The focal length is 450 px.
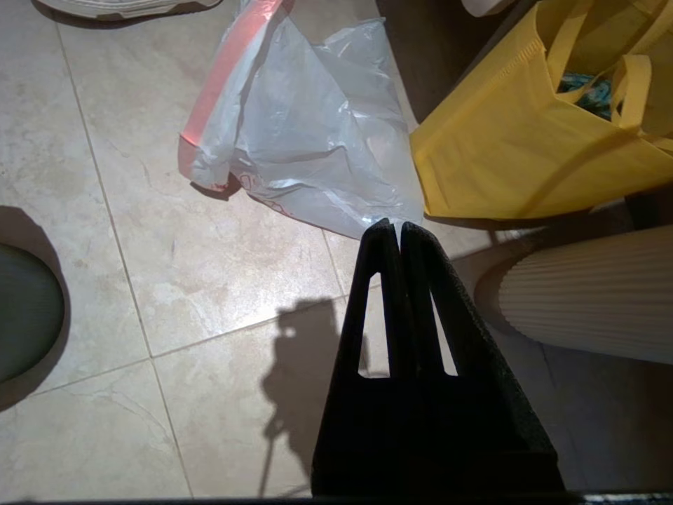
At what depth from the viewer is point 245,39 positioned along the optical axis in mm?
453

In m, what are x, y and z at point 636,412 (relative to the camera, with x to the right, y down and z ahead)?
(0.531, 0.282, 0.758)

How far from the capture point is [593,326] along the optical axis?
1.601ft

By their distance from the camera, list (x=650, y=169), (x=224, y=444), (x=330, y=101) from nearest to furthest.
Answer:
(x=650, y=169), (x=330, y=101), (x=224, y=444)

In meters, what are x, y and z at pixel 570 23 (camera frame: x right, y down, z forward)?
(0.265, -0.260, 0.492)

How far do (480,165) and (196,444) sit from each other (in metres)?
0.568

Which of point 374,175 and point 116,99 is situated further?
point 116,99

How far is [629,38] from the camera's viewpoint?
524 mm

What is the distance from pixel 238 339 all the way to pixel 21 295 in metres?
0.279

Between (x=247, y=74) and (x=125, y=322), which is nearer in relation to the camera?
(x=247, y=74)

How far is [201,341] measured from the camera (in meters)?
0.697

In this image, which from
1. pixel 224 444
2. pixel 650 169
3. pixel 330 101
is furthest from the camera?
pixel 224 444

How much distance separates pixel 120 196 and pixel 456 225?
21.15 inches

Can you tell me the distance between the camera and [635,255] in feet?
1.400

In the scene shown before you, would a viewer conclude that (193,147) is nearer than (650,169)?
No

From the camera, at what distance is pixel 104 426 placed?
671 millimetres

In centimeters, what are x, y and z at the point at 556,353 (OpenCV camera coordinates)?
(38.3, 17.6, 76.0)

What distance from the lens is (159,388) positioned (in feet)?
2.244

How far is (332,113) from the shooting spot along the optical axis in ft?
1.830

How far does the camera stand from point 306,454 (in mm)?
698

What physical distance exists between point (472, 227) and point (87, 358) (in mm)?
635

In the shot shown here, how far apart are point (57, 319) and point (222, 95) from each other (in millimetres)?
415

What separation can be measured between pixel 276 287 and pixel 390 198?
8.93 inches
